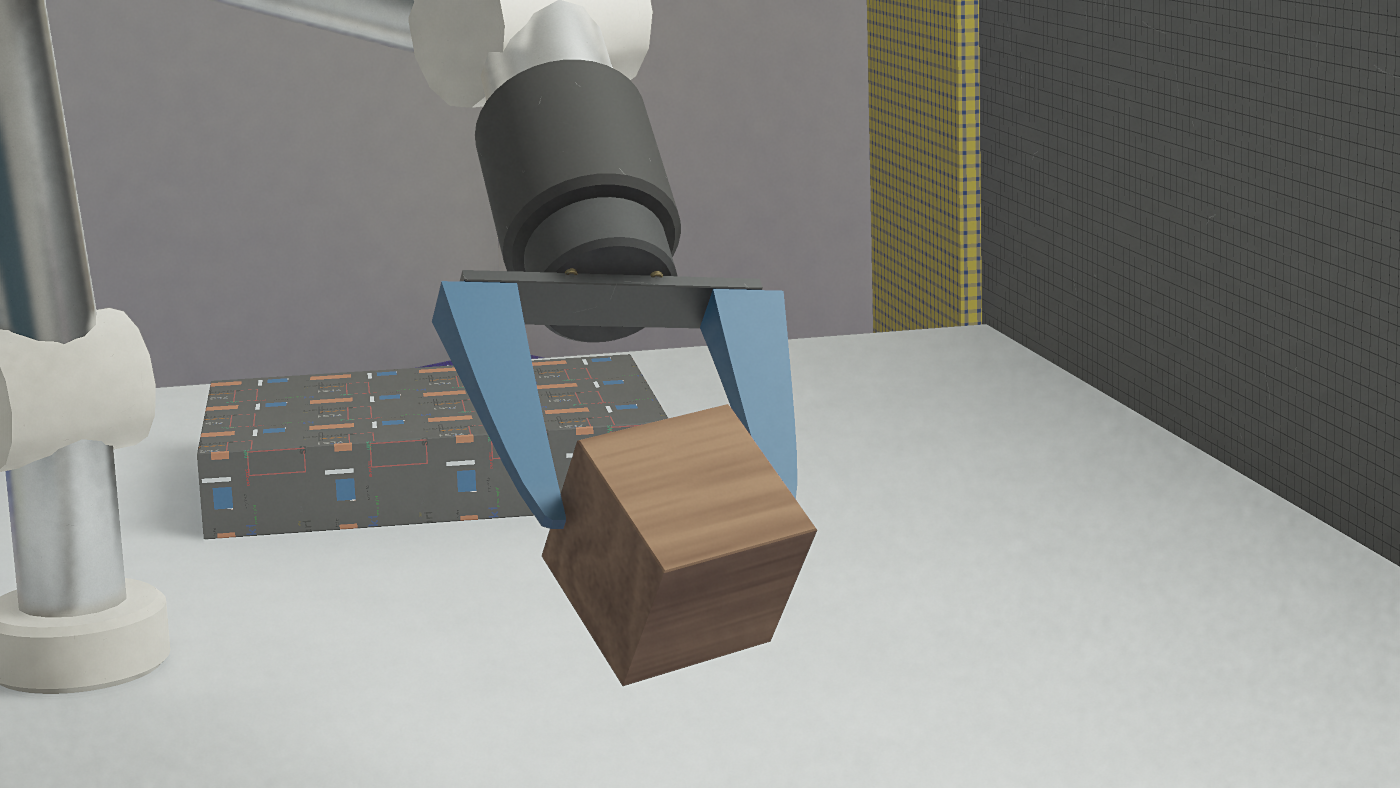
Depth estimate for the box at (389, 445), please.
The box at (389, 445) sits about 5.0 ft away.
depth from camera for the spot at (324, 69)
19.5 ft.
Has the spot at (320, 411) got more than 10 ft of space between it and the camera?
no
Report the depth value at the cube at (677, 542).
Close to 2.8 ft.
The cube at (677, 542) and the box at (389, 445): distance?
Roughly 2.3 ft.
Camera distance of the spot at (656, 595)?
Its depth is about 2.8 ft.
